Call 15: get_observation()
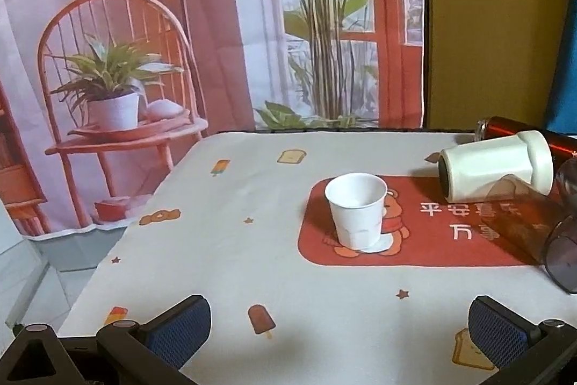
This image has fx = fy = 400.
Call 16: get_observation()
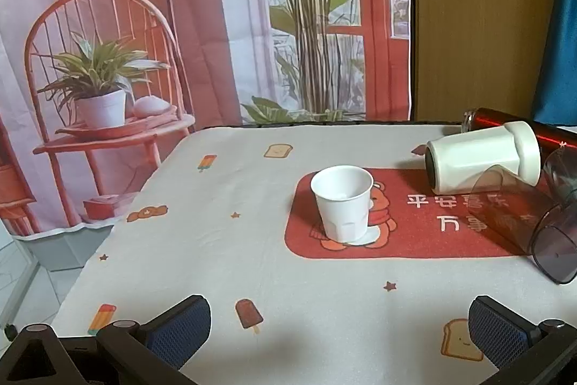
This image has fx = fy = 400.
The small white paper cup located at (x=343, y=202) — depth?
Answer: 0.397 m
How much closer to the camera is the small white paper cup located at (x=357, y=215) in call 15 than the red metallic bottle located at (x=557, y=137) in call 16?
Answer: 0.096 m
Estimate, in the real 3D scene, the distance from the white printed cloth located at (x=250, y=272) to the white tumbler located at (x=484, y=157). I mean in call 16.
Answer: 0.296 m
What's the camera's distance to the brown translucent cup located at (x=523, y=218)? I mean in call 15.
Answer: 0.394 m
